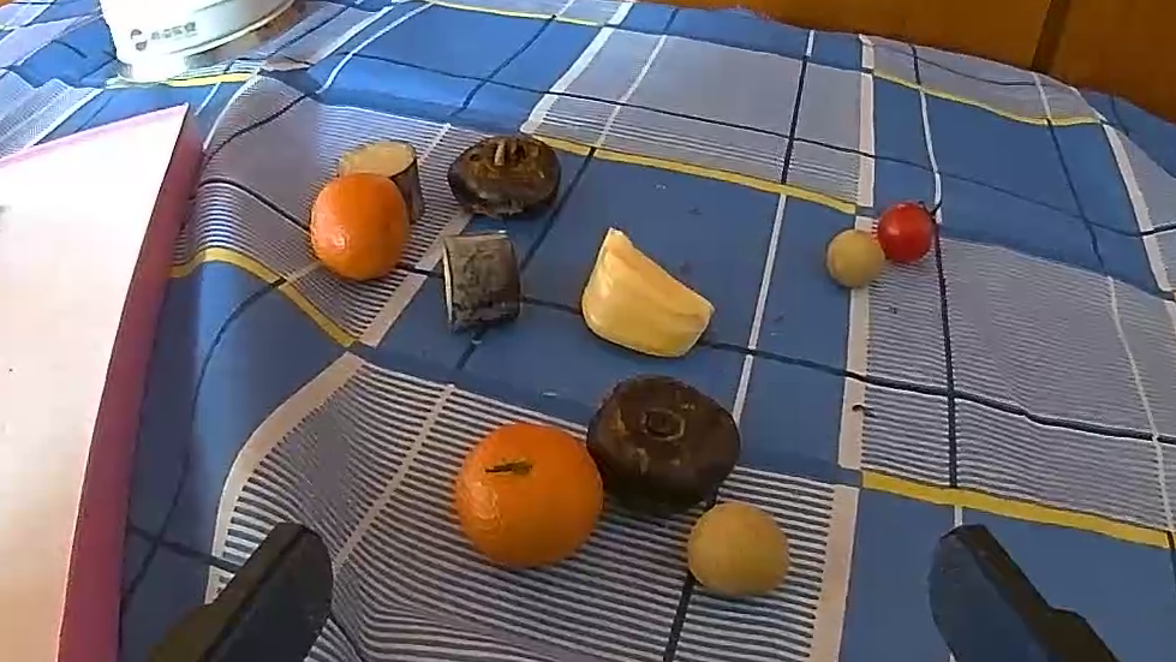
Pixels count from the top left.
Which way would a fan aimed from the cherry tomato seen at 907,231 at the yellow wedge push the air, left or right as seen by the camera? Left.
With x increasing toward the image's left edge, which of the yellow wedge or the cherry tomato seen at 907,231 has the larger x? The yellow wedge.
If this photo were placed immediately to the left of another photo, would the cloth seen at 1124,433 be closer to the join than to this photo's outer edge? Yes.
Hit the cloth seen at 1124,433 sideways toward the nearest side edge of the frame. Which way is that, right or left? Right.
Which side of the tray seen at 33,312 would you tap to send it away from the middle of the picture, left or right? Right.
